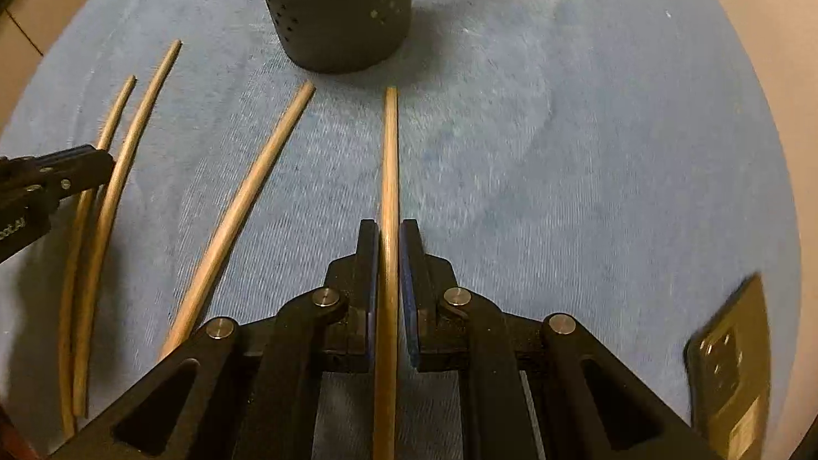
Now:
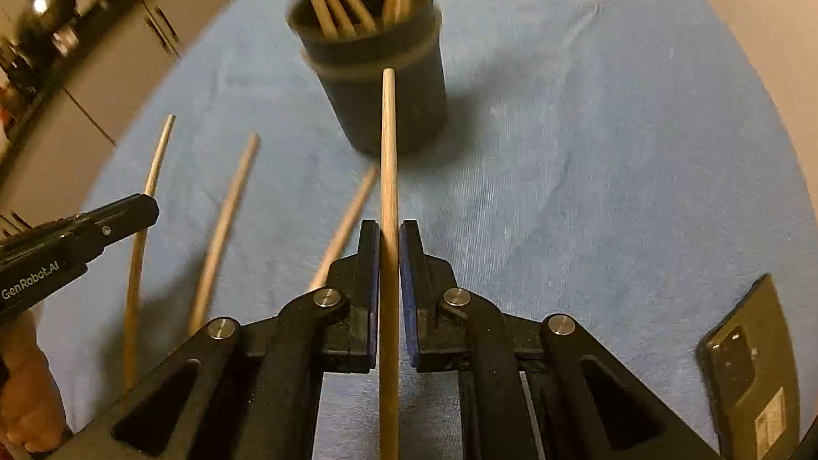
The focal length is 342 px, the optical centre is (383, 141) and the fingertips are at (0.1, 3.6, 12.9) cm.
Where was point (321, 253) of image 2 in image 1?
[237, 188]
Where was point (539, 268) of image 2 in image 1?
[516, 232]
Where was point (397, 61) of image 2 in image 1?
out of view
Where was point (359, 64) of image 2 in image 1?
out of view
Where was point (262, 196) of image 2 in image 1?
[178, 113]
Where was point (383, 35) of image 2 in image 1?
out of view
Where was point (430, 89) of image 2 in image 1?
out of view
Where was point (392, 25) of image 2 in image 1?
out of view
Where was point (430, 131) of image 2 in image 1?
[388, 43]
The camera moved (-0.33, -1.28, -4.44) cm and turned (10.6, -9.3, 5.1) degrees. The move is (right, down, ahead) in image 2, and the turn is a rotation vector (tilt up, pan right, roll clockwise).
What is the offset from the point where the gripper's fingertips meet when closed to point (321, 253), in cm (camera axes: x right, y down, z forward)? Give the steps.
In image 1: (237, 188)
Lens distortion: too large to triangulate
Depth by eye ~ 18.9 cm
Right of the camera ~ -3.6 cm
Down from the camera ~ 6.5 cm
Offset = (right, down, depth) - fingertips = (-3.6, 6.5, 18.9) - (0.1, 3.6, 12.9) = (-3.7, 2.9, 6.0) cm
Between the fingers? no
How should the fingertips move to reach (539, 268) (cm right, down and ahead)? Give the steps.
In image 1: (516, 232)
Lens distortion: too large to triangulate
Depth by eye ~ 15.3 cm
Right of the camera ~ 8.0 cm
Down from the camera ~ 6.5 cm
Offset = (right, down, depth) - fingertips = (8.0, 6.5, 15.3) - (0.1, 3.6, 12.9) = (7.9, 2.9, 2.4) cm
Between the fingers? no
